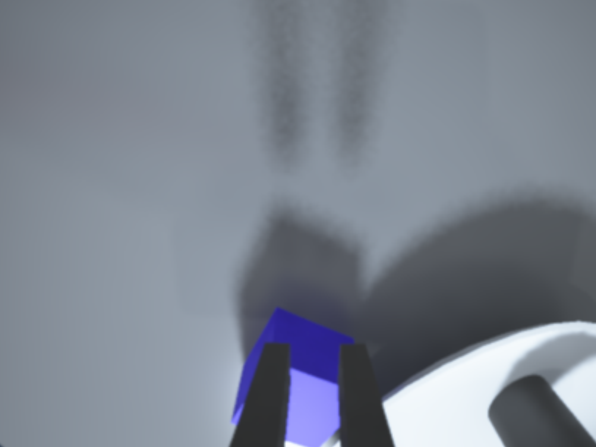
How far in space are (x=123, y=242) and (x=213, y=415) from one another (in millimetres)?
93

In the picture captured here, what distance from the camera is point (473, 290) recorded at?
142 mm

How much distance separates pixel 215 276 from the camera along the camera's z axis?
14.1cm

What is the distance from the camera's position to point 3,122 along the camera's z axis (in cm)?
12.4

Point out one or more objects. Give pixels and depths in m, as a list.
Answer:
- cube [306, 377]: 0.113 m
- cylinder [544, 440]: 0.116 m
- bowl [460, 431]: 0.164 m

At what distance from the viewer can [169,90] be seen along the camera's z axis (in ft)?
0.395

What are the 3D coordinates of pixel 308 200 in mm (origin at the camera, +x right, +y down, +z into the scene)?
(4, -8, 132)

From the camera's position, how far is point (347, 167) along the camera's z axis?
0.128 metres

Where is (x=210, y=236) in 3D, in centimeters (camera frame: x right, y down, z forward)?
(-3.2, 0.5, 13.6)

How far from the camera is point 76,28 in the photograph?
4.44 inches

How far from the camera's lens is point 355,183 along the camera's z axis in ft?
0.425

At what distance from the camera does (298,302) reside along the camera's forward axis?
144 millimetres
